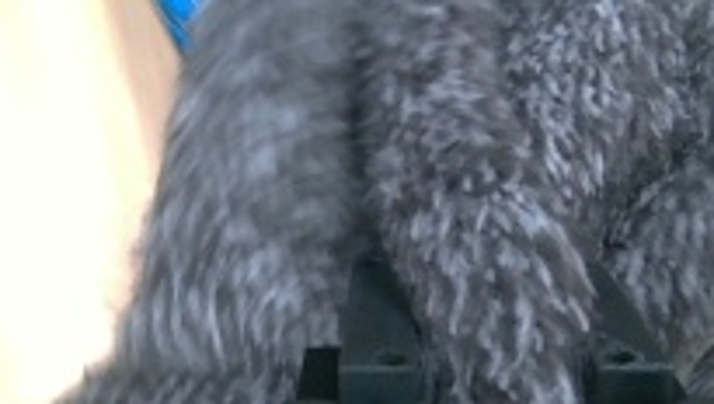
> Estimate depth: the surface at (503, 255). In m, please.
0.080 metres.
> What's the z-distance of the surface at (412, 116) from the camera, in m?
0.094 metres.
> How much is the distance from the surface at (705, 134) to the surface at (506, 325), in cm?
4.7 centimetres.
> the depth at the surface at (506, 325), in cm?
7.6 centimetres.
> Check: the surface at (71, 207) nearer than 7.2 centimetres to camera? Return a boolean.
False
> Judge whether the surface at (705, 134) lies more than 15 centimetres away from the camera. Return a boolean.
False
